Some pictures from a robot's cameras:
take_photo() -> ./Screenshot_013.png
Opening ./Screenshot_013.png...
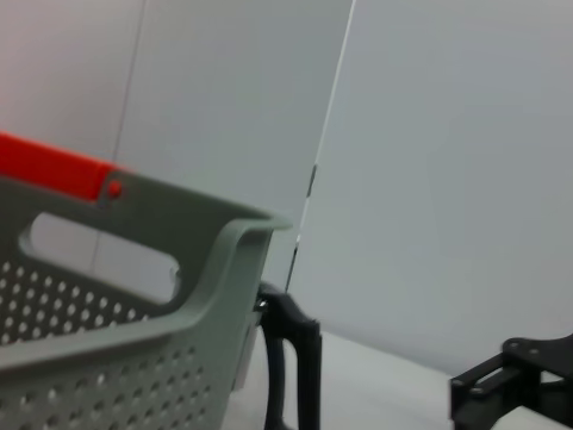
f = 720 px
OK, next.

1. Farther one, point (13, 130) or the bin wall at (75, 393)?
That's point (13, 130).
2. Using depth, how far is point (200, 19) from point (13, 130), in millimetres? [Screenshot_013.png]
It's about 226 millimeters.
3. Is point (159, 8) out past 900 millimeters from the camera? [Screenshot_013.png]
No
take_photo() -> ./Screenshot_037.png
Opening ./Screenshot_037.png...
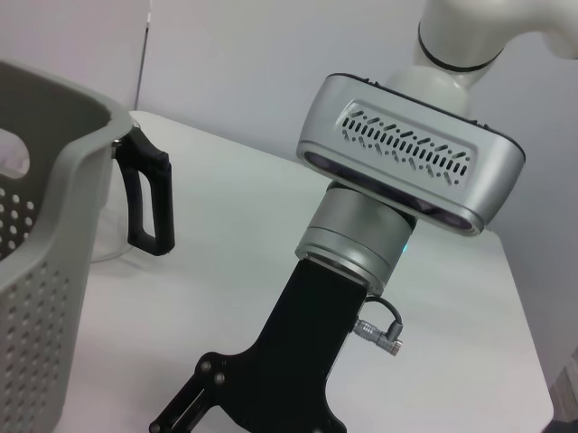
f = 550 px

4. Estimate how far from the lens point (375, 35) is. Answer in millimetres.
Estimated at 777 millimeters.
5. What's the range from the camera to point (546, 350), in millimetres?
It's roughly 905 millimeters from the lens.
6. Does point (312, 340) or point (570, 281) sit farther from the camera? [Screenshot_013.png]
Point (570, 281) sits farther back.
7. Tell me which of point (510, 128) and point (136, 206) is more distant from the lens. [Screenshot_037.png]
Point (510, 128) is farther.
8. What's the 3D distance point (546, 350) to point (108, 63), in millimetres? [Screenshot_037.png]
About 805 millimeters apart.
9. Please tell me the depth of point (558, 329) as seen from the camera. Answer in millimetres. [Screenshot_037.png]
Approximately 886 millimeters.
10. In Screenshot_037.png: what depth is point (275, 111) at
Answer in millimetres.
Somewhere near 846 millimeters.
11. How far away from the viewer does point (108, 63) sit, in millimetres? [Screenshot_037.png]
The depth is 756 millimeters.
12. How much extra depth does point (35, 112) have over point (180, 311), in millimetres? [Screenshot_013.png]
Point (35, 112) sits 254 millimeters further back.
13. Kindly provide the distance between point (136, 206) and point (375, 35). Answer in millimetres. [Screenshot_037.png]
About 466 millimeters.
